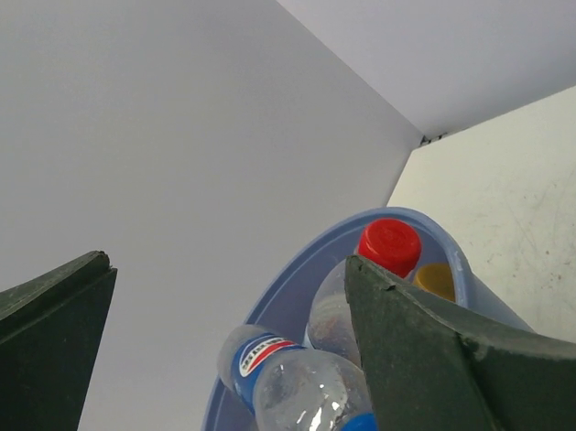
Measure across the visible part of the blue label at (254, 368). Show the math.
Real size ≈ 4.6 cm
Endpoints: (236, 393), (279, 337)
Size in the image = √((279 − 236)² + (393 − 337)²) = 71 px
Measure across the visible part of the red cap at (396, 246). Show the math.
Real size ≈ 3.1 cm
Endpoints: (364, 229), (418, 258)
Size in the image = √((418 − 364)² + (258 − 229)²) = 61 px
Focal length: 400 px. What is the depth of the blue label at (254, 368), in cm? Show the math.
Distance = focal length × real size / size in the image = 400 × 4.6 / 71 = 25.9 cm
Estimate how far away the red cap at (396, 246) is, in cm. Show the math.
Distance = focal length × real size / size in the image = 400 × 3.1 / 61 = 20.3 cm
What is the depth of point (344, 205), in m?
0.82
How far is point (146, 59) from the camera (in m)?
0.71
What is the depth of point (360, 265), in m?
0.13
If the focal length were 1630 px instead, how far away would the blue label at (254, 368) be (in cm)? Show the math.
Distance = focal length × real size / size in the image = 1630 × 4.6 / 71 = 105.6 cm
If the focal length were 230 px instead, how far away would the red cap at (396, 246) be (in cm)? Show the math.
Distance = focal length × real size / size in the image = 230 × 3.1 / 61 = 11.7 cm
